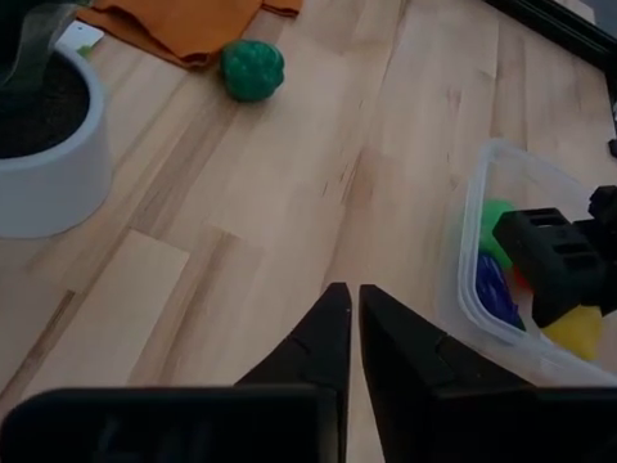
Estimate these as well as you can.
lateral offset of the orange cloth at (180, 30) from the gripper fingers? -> left 12.8 cm
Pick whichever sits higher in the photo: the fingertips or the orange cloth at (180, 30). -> the orange cloth at (180, 30)
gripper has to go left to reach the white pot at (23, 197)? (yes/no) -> yes
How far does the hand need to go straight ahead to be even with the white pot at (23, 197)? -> approximately 10.8 cm
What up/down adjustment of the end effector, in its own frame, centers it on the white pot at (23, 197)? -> up 0.2 cm
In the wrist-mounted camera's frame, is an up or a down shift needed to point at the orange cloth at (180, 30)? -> up
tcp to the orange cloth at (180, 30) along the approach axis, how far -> approximately 29.8 cm
